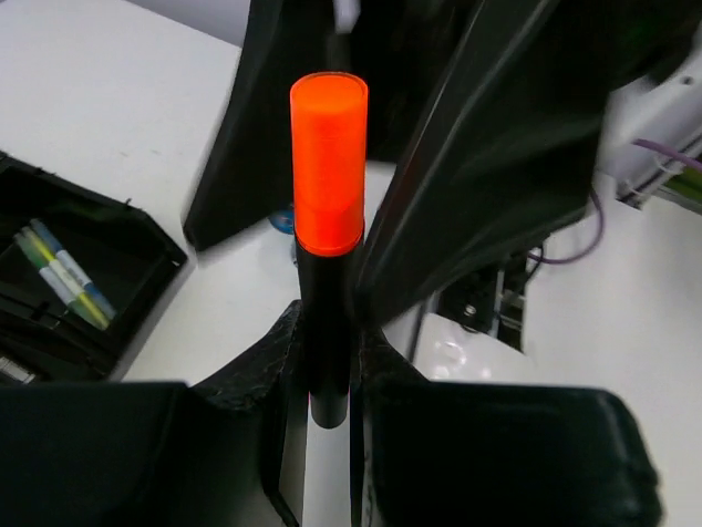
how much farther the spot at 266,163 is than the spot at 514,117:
0.028 m
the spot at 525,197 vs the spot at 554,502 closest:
the spot at 554,502
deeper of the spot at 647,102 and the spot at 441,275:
the spot at 647,102
